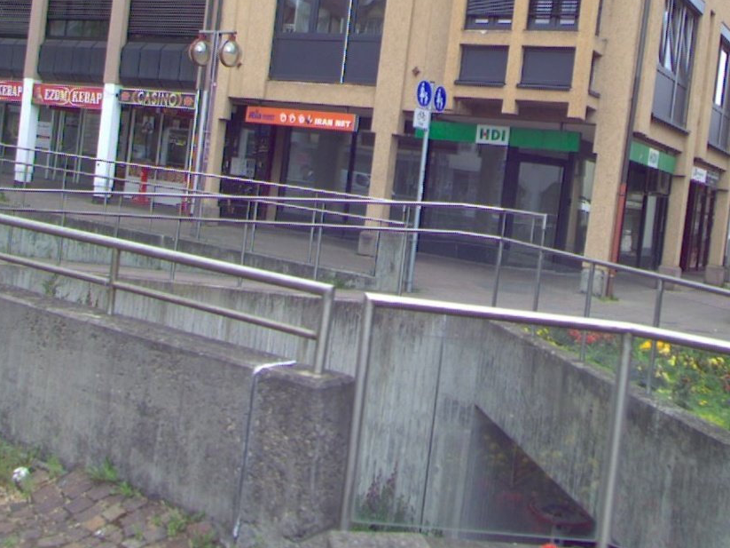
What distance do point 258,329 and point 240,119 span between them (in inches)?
490

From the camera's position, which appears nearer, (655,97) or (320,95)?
(655,97)

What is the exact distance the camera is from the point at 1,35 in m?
25.4

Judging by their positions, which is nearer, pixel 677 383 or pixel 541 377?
pixel 677 383

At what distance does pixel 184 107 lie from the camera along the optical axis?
21154mm

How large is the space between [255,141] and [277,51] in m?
3.86

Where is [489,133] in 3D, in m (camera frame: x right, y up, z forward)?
(2.42, 2.61, 16.71)

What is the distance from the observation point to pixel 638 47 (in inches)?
598

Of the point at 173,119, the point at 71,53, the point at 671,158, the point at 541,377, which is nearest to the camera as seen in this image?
the point at 541,377

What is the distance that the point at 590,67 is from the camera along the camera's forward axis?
14.8 meters

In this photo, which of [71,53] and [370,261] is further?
[71,53]

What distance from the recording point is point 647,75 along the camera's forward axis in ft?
51.9

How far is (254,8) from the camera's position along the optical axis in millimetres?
19822

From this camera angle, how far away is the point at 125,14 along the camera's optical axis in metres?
22.3

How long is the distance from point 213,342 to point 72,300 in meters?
3.03

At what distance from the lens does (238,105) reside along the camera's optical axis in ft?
76.8

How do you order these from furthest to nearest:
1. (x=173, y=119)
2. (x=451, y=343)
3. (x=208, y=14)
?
(x=173, y=119), (x=208, y=14), (x=451, y=343)

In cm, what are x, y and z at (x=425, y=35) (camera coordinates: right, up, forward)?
(124, 464, 1743)

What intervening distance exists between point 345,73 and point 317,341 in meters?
8.77

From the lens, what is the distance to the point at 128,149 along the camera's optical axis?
29.6 meters

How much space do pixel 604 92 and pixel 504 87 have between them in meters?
1.78

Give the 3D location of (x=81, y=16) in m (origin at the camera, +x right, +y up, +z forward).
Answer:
(-7.51, 6.61, 23.44)

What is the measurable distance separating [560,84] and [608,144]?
134 cm
